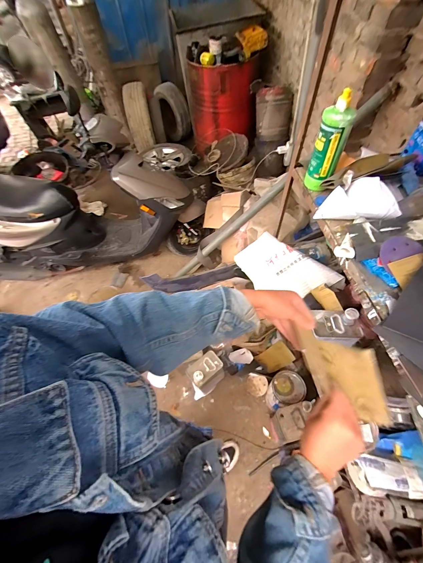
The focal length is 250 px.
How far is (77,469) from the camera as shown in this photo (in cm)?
16.8

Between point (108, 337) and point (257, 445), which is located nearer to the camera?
point (108, 337)

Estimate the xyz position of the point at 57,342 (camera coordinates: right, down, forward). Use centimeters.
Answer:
(-17.2, 6.9, 28.1)

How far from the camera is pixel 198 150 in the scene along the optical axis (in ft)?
7.727

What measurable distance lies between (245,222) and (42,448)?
1.368 m

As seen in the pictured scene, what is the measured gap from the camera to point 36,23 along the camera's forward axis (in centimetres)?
179.3

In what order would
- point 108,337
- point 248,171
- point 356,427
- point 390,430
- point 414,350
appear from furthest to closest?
point 248,171 > point 390,430 > point 414,350 > point 356,427 > point 108,337

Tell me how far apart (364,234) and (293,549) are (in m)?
0.619

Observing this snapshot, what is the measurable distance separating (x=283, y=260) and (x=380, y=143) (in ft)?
2.280

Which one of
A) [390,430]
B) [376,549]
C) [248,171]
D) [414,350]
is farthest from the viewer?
[248,171]

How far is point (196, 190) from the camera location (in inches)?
83.20

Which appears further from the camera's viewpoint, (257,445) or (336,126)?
(257,445)

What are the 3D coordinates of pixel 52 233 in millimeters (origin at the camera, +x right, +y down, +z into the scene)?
(-945, -289, 1494)

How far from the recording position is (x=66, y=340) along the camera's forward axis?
0.926 feet

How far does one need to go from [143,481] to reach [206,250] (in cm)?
138.2

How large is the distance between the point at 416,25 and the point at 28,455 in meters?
1.504

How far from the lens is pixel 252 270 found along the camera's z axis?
3.680 ft

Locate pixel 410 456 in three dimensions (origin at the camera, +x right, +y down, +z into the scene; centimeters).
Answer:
(59.5, 52.5, 75.1)

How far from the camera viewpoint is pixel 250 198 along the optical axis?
140.8 cm

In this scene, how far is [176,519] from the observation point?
0.204 m

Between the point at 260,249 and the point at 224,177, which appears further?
the point at 224,177

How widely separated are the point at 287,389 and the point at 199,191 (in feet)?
5.441

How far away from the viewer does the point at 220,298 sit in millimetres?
419
